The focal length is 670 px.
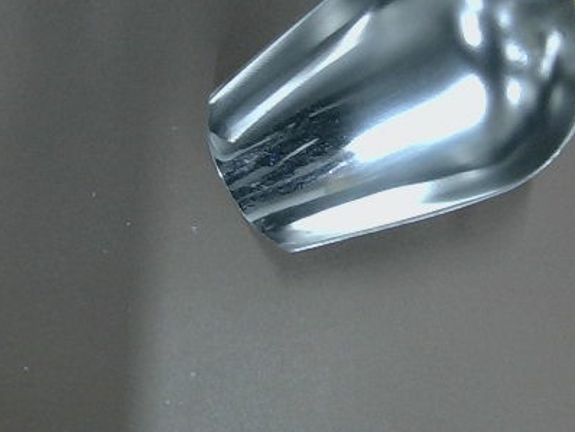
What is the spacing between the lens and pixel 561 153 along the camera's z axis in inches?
11.07

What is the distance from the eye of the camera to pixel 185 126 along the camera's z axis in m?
0.277

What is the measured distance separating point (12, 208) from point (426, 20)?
7.18 inches

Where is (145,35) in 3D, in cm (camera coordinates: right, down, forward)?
(-5.8, -7.3, 27.3)

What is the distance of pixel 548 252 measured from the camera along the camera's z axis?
28.5cm

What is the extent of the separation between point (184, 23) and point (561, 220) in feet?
0.586

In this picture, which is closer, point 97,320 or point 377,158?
point 377,158

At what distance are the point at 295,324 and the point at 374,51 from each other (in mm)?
118

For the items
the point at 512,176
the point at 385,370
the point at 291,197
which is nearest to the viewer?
the point at 512,176

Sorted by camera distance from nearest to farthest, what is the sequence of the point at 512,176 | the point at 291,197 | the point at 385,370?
the point at 512,176 < the point at 291,197 < the point at 385,370

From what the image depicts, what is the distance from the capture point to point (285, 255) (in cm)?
28.3

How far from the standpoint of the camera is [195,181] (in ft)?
0.915

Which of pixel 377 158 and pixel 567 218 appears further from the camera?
pixel 567 218

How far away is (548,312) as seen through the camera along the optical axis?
11.32 inches

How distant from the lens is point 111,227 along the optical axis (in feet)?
0.919

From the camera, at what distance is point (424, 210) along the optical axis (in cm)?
25.9

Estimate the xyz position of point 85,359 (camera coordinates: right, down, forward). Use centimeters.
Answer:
(-8.5, 6.1, 28.5)

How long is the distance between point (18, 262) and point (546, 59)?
0.224m

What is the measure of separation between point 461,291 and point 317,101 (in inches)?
4.06

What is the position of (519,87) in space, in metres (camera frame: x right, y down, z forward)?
(0.087, -0.049, 0.249)

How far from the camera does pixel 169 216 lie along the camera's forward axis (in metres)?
0.280

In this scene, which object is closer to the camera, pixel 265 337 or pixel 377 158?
pixel 377 158

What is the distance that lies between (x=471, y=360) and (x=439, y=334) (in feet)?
0.060
